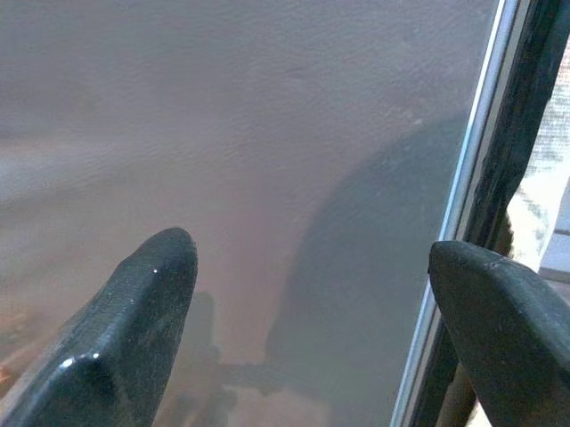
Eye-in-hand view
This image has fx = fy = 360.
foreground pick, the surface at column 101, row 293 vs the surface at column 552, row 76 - The surface at column 101, row 293.
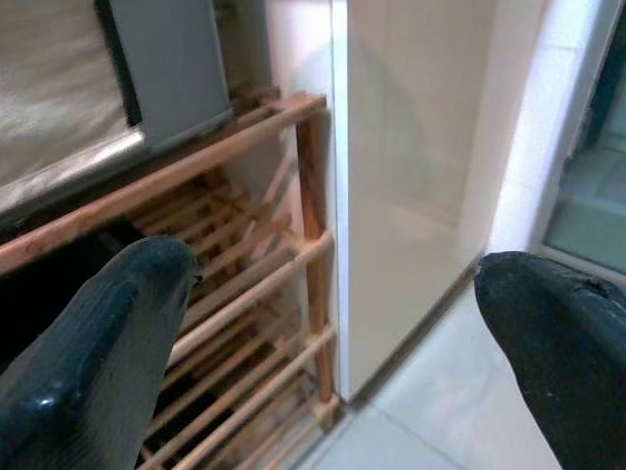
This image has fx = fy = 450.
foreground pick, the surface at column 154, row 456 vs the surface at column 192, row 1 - The surface at column 192, row 1.
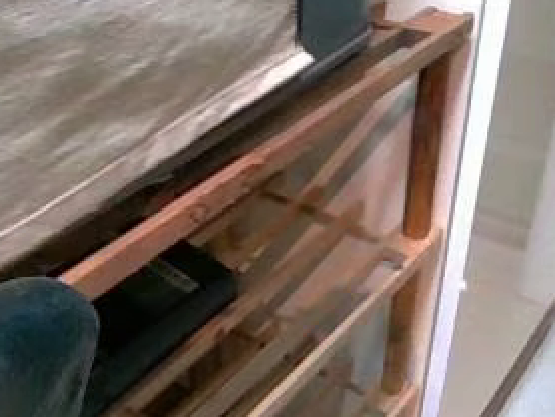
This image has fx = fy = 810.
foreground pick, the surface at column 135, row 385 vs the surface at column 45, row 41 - The surface at column 45, row 41.
